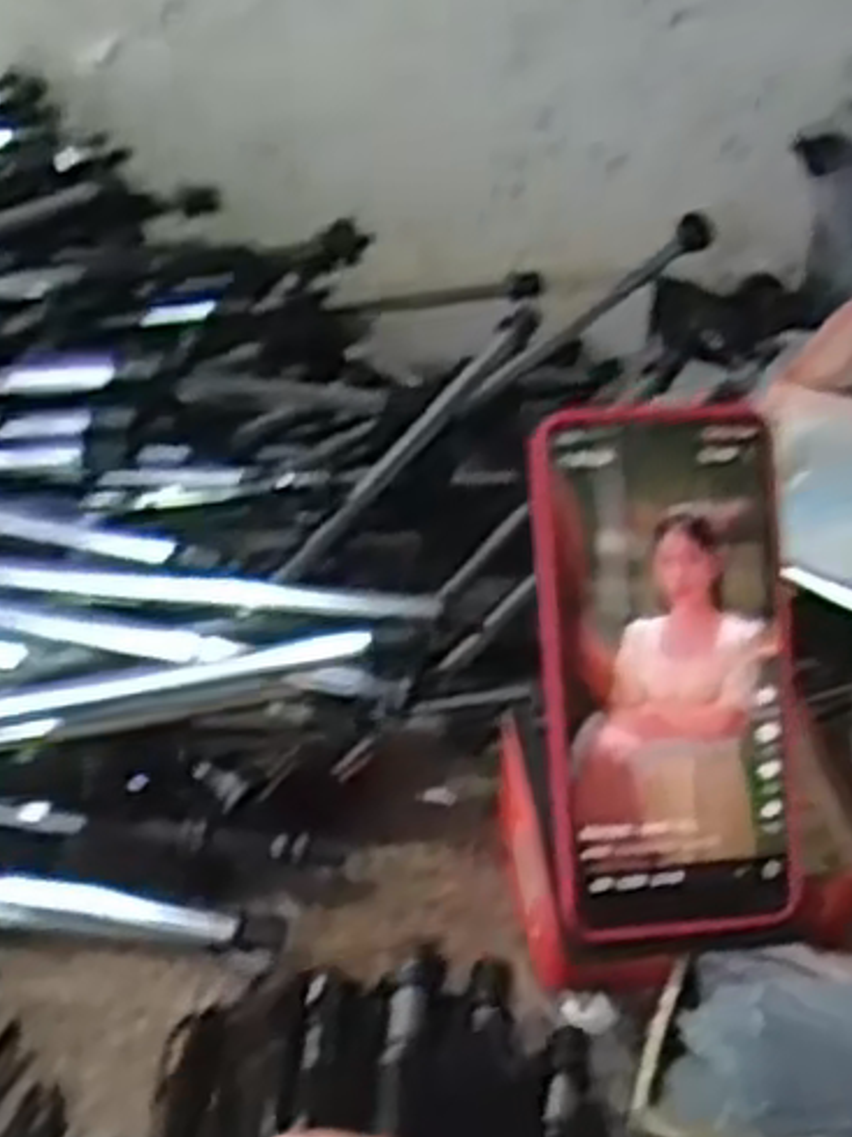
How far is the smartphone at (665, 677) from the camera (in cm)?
46.2
